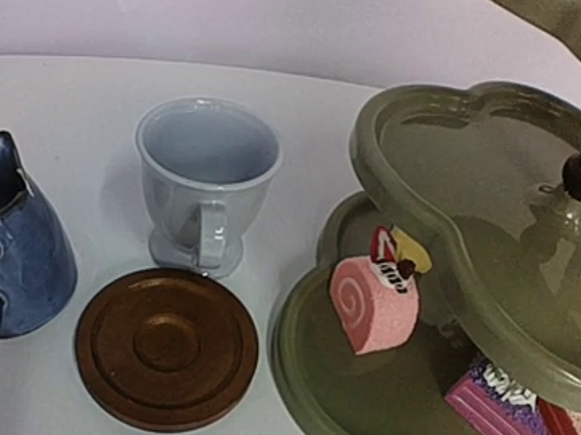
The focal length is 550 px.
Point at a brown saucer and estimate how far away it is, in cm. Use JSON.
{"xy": [169, 349], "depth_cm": 32.4}
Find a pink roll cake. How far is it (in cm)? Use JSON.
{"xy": [376, 300], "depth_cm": 31.0}
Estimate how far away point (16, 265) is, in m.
0.290
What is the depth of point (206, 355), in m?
0.323
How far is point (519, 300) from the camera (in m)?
0.211
